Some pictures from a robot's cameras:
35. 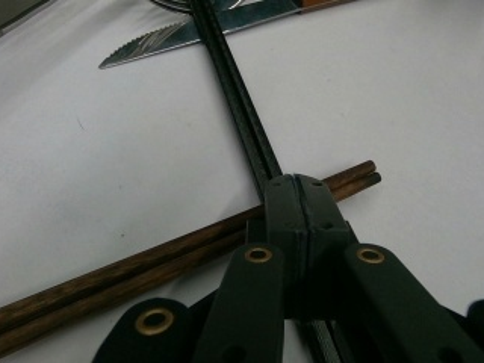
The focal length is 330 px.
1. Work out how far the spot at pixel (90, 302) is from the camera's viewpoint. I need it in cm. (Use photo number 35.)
10.1 cm
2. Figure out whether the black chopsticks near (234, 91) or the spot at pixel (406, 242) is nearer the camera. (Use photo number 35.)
the spot at pixel (406, 242)
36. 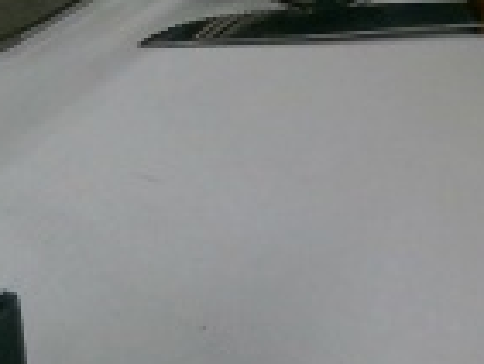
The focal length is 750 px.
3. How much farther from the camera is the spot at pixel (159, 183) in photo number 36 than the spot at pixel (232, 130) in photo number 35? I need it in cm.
4.7 cm
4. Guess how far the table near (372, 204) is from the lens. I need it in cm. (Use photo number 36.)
18.7 cm
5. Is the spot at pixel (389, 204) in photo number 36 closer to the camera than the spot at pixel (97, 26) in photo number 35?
no
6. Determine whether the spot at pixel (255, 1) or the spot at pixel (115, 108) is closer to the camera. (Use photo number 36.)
the spot at pixel (115, 108)
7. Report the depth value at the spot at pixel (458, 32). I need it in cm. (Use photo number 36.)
24.8 cm
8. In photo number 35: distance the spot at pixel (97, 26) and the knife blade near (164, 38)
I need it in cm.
3.2 cm
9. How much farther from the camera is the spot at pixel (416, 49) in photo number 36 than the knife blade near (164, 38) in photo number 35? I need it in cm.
7.8 cm
